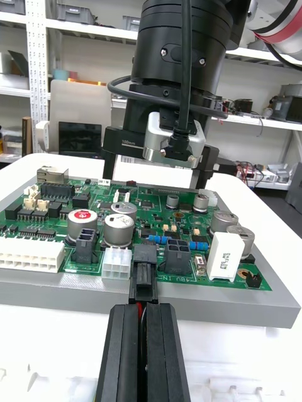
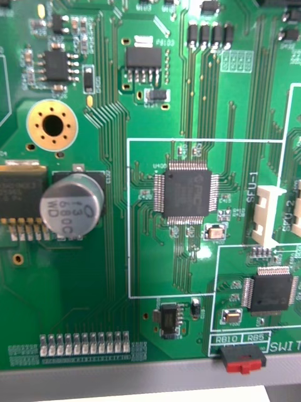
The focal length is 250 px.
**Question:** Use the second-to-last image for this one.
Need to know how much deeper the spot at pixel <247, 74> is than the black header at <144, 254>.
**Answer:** 254.5 cm.

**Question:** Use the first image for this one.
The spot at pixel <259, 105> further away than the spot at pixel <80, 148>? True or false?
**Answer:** True.

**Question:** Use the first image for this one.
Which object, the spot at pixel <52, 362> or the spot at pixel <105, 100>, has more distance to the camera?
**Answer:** The spot at pixel <105, 100>.

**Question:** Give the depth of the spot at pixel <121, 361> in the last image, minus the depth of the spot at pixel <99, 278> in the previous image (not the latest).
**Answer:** -6.6 cm.

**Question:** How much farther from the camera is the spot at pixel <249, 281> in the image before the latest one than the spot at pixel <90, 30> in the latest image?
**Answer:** 9.1 cm.

